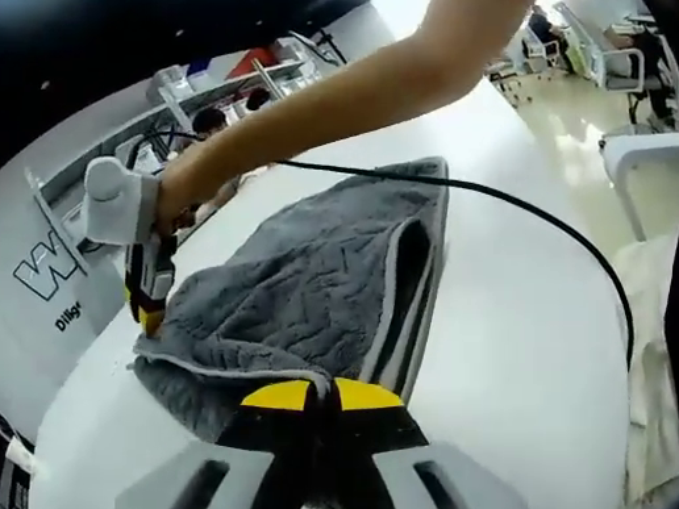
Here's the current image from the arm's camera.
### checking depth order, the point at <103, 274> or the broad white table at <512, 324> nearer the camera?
The broad white table at <512, 324>.

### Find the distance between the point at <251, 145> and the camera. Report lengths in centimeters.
21.5 centimeters.

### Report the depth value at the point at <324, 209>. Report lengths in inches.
13.9 inches.

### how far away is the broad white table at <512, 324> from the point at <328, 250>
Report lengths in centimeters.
14.7 centimeters.

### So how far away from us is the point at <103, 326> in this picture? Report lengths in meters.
1.293 meters.

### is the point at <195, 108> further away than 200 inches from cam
Nope.

